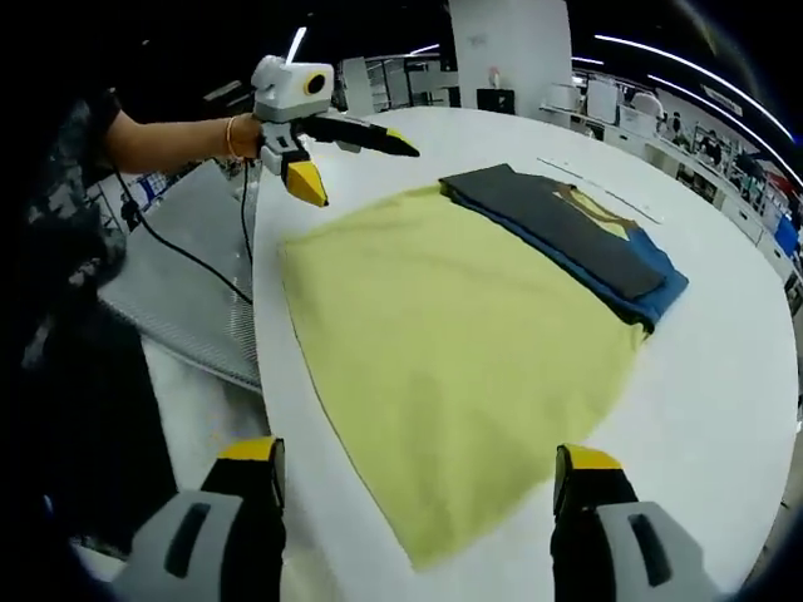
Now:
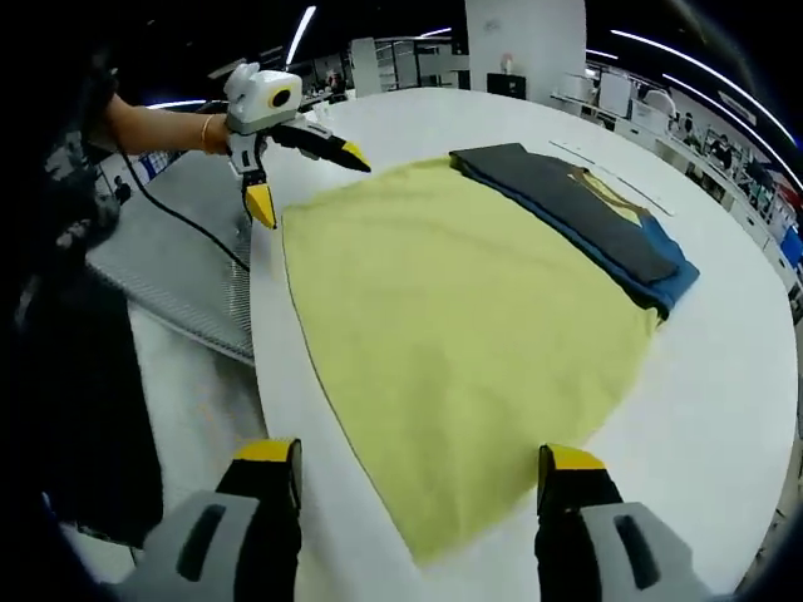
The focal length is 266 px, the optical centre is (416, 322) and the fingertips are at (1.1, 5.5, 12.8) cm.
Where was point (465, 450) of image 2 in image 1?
[460, 466]
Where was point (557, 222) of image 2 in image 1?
[543, 244]
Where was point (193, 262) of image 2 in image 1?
[198, 297]
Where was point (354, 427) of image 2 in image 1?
[355, 445]
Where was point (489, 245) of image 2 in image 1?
[477, 272]
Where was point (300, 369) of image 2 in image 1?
[303, 391]
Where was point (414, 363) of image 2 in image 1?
[409, 387]
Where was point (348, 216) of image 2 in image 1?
[344, 246]
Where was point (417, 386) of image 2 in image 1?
[412, 409]
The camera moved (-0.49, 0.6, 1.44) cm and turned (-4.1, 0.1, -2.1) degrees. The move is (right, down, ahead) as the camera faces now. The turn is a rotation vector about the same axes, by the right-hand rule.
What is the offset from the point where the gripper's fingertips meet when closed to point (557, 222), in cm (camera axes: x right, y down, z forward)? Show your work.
In image 1: (543, 244)
Lens distortion: too large to triangulate
Depth by eye ≈ 22.1 cm
Right of the camera ≈ 13.9 cm
Down from the camera ≈ -9.8 cm
From the fingertips = (right, down, depth) − fingertips = (13.9, -9.8, 22.1) − (1.1, 5.5, 12.8) = (12.8, -15.3, 9.3) cm
If I closed now, would that point be between the fingertips? no
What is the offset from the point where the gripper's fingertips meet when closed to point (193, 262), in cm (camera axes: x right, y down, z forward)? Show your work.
In image 1: (198, 297)
Lens distortion: too large to triangulate
Depth by eye ≈ 18.1 cm
Right of the camera ≈ -21.2 cm
Down from the camera ≈ -5.7 cm
From the fingertips = (right, down, depth) − fingertips = (-21.2, -5.7, 18.1) − (1.1, 5.5, 12.8) = (-22.3, -11.2, 5.3) cm
If I closed now, would that point be between the fingertips? no
